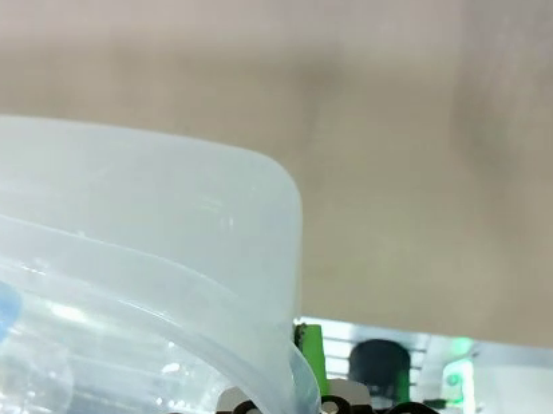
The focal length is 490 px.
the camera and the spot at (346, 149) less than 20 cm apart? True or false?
false
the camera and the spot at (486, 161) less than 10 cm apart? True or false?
false
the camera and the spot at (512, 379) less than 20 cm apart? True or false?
false
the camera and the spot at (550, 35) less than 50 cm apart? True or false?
true
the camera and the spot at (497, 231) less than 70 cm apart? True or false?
true
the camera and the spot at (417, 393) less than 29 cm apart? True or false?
false
